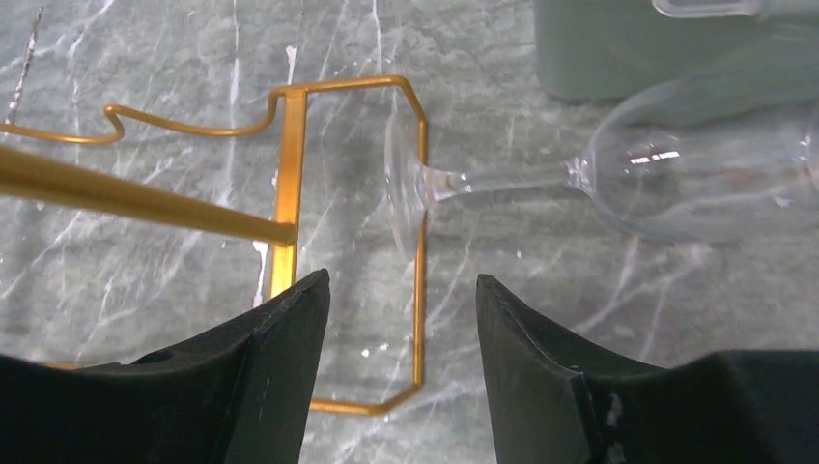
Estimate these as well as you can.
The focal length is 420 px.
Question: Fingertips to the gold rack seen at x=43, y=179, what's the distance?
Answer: 10 centimetres

